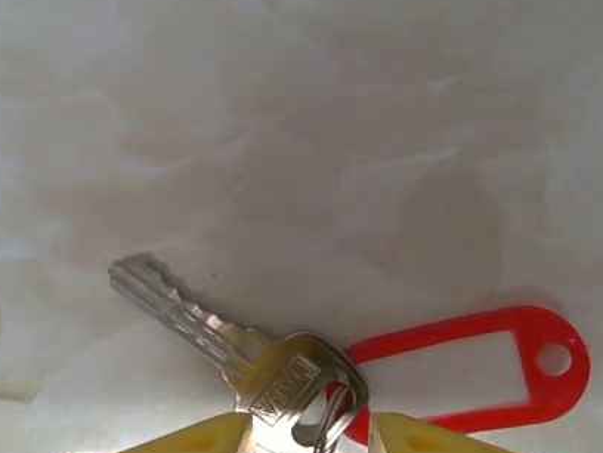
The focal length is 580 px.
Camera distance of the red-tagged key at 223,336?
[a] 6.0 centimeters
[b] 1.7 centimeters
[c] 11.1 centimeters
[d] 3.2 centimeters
[c] 11.1 centimeters

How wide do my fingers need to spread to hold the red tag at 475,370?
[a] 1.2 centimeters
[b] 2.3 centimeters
[b] 2.3 centimeters

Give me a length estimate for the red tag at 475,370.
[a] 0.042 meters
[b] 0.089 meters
[a] 0.042 meters

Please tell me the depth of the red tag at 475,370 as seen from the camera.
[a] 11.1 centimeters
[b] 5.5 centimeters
[a] 11.1 centimeters

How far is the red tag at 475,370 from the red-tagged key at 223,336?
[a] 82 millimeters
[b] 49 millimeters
[b] 49 millimeters

